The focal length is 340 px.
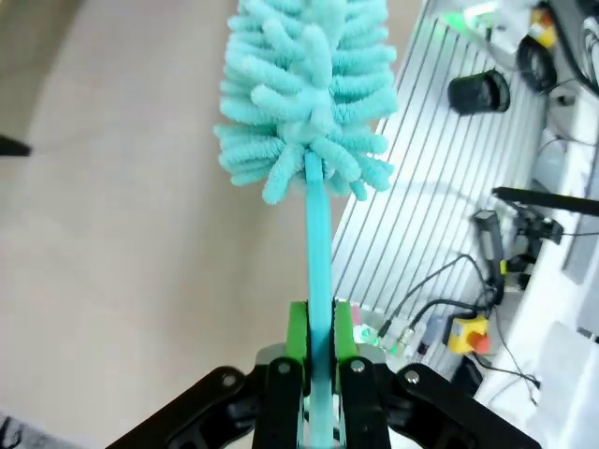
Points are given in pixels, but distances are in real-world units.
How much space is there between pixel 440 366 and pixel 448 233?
1.037 ft

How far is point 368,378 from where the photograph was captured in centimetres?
9.8

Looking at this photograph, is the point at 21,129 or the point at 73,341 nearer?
the point at 21,129

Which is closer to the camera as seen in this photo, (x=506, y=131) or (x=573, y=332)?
(x=573, y=332)

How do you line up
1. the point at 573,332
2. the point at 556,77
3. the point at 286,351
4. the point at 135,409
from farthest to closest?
1. the point at 556,77
2. the point at 573,332
3. the point at 135,409
4. the point at 286,351

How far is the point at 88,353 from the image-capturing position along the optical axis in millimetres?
358

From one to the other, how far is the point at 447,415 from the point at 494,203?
0.71m

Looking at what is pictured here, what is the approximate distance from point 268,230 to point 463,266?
48.3cm

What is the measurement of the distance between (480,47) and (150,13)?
24.86 inches

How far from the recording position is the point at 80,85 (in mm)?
297

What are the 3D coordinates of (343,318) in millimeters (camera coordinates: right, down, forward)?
(17, 35, 131)

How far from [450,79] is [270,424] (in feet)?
2.23

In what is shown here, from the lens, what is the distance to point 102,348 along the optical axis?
362mm

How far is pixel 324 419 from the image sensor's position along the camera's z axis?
0.12 meters

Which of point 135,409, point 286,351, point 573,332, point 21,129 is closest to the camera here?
point 286,351

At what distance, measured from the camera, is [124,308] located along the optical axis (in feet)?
1.19

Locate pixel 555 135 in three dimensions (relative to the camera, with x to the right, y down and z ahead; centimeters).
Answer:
(63.1, -23.4, 64.9)

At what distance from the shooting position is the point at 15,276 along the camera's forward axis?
0.31 metres

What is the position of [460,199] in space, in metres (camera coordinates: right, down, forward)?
(0.328, -0.061, 0.639)

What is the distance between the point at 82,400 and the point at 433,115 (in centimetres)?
75.4

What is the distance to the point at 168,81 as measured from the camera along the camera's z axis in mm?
327

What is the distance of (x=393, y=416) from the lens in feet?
0.32

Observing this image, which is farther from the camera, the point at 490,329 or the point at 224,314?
the point at 490,329
